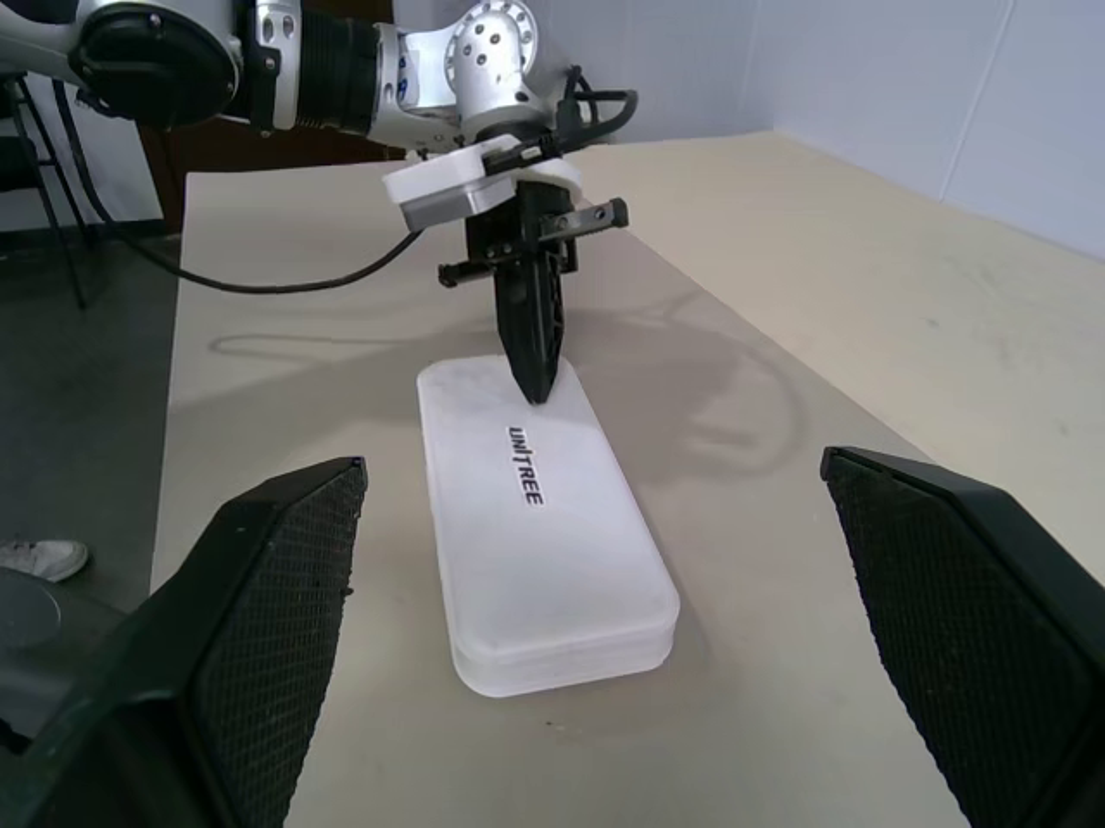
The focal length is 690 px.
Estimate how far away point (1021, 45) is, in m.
0.659
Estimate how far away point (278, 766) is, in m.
0.069
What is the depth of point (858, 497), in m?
0.094
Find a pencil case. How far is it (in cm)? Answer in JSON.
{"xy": [553, 533], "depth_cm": 26.1}
